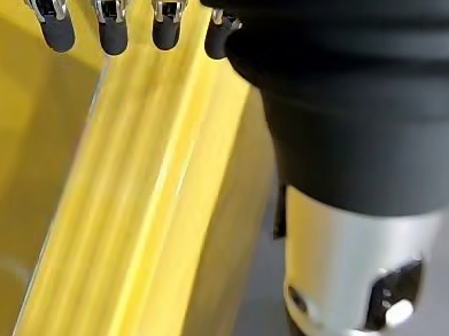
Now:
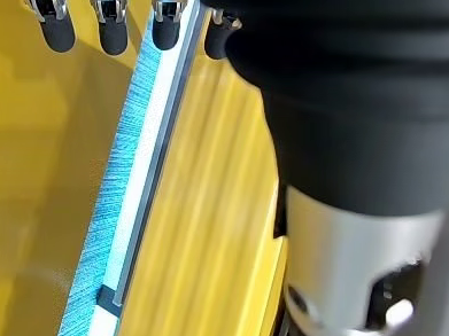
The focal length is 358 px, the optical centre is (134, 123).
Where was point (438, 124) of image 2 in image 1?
on the gripper
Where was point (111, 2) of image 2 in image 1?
on the gripper
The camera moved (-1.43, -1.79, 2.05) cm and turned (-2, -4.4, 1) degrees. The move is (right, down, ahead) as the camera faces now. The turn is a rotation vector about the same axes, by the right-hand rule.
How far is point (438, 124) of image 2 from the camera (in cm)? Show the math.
Match in image 1: it moves with the camera, so can't triangulate
Estimated depth ≈ 5.3 cm
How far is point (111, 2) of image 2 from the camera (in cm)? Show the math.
Match in image 1: it moves with the camera, so can't triangulate
Estimated depth ≈ 16.8 cm
